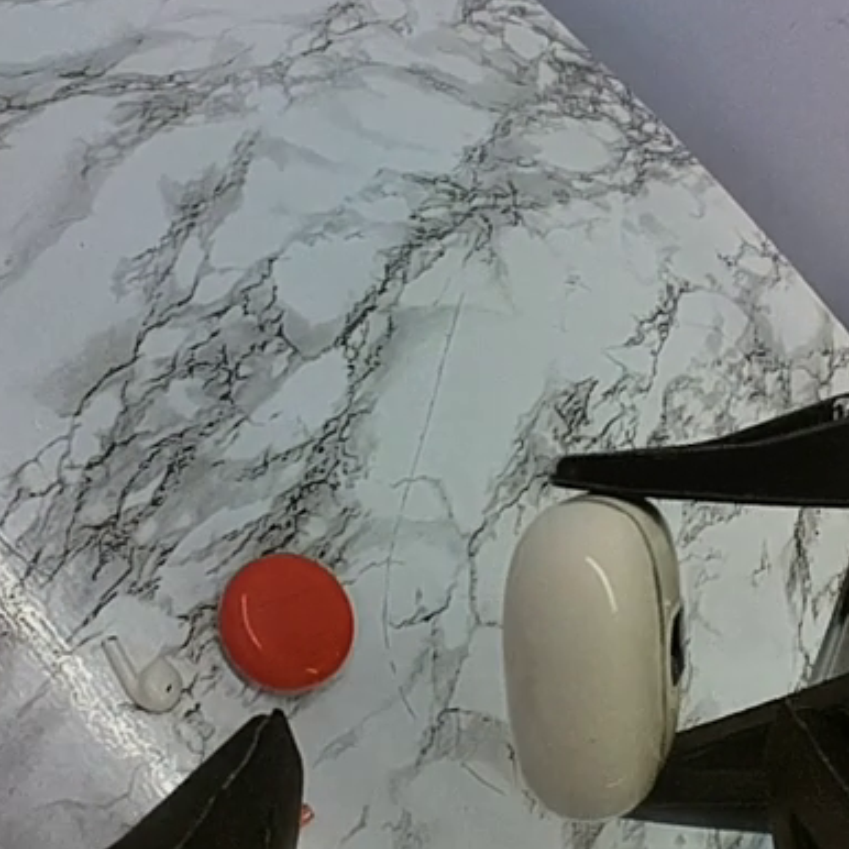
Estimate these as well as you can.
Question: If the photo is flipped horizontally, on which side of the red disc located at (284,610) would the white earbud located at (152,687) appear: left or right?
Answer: right

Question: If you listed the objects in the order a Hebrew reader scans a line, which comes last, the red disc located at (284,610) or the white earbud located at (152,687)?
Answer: the white earbud

